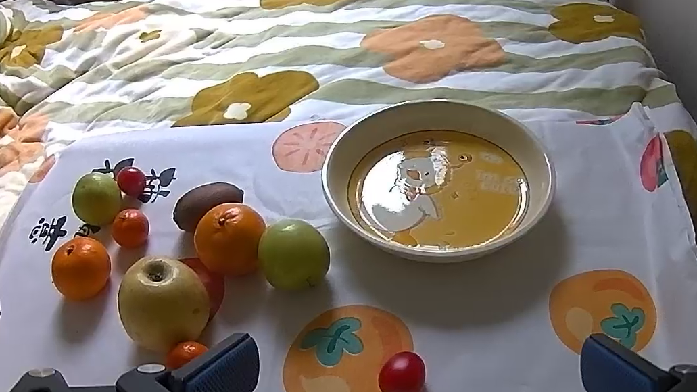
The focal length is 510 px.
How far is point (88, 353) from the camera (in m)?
0.342
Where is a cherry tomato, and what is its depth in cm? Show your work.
Position in the image: (403, 372)
Edge pixels: (378, 376), (424, 376)
Span in pixels = 424 - 378 = 46 px
Actual span ≈ 3.0 cm
Depth = focal length × actual span / span in pixels = 510 × 3.0 / 46 = 33.3 cm
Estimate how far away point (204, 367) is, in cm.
9.9
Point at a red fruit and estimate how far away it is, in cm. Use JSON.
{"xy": [219, 286], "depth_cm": 38.9}
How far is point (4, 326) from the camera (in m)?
0.350
